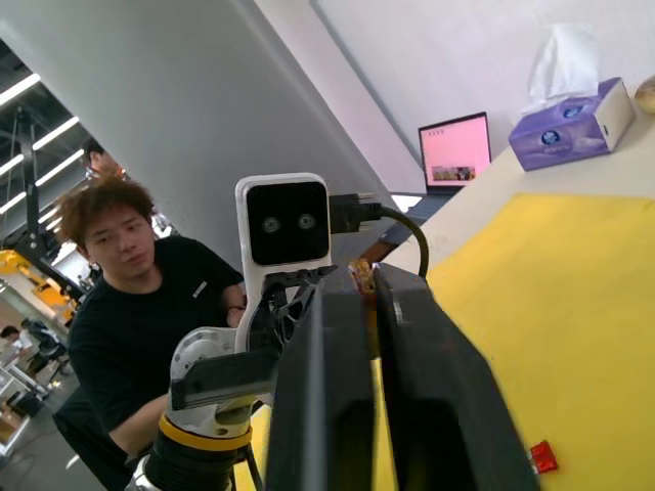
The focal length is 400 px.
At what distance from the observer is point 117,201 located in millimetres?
895

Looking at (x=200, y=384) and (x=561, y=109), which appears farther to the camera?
(x=561, y=109)

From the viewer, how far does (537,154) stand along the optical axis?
576mm

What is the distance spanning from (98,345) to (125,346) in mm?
59

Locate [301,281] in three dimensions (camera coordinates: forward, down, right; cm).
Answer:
(19.2, 2.0, -1.3)

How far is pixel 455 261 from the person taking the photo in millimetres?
507

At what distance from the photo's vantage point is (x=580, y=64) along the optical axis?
531mm

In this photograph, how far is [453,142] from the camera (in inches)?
47.40

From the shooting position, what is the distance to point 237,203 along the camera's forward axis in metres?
0.199

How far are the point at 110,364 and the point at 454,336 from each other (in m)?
1.093

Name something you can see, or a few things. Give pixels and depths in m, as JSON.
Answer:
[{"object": "yellow fuse", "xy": [360, 274], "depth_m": 0.096}]

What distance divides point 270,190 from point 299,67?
4.121 ft

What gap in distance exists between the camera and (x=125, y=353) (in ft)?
3.239

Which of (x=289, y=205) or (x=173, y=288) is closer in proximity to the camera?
(x=289, y=205)

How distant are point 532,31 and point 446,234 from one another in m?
0.529

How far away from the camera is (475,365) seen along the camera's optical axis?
0.066 m

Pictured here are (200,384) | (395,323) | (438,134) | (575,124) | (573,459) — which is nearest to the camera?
(395,323)

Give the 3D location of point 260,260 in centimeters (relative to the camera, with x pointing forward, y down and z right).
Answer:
(19.6, 1.0, -3.3)
